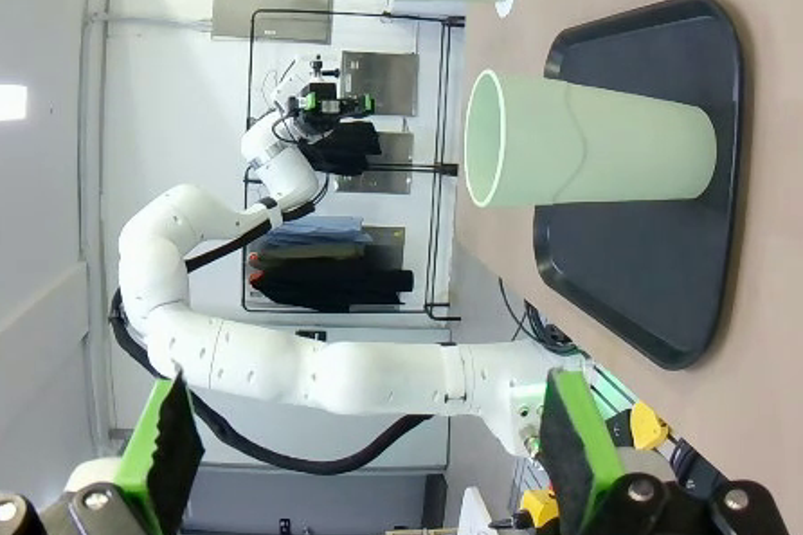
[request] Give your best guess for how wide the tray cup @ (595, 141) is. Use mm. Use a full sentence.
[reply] The span of the tray cup @ (595, 141) from edge to edge is 73 millimetres.
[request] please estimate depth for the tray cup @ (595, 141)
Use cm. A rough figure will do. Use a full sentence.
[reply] The camera is separated from the tray cup @ (595, 141) by 38 centimetres.
